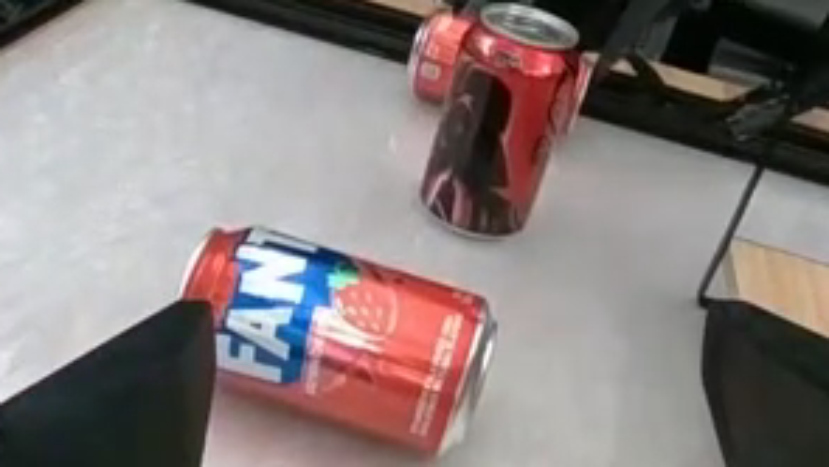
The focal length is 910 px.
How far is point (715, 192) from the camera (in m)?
0.635
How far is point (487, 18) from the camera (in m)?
0.478
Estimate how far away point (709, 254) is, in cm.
56.3
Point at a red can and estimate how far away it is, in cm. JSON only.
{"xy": [515, 94], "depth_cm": 46.9}
